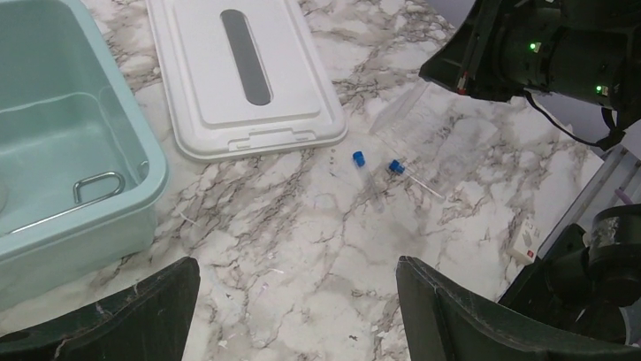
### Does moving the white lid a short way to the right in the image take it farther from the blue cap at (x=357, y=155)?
No.

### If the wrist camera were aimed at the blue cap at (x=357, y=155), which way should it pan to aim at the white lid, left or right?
Left.

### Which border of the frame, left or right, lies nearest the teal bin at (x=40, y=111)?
Left.

